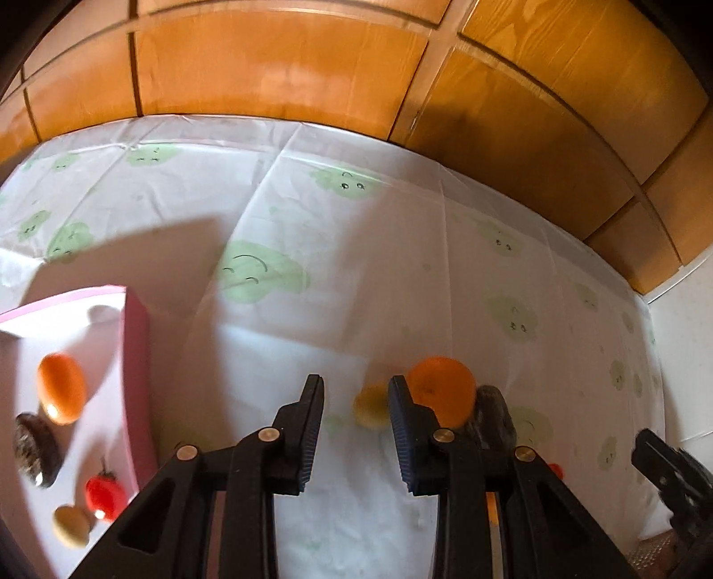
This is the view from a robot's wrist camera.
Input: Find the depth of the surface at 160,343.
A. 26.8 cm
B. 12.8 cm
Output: B
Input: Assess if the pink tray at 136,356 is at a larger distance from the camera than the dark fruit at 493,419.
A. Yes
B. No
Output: B
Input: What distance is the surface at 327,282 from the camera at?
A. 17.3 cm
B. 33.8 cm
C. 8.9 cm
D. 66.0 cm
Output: A
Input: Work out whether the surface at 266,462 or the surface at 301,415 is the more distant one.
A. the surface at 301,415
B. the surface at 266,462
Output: A
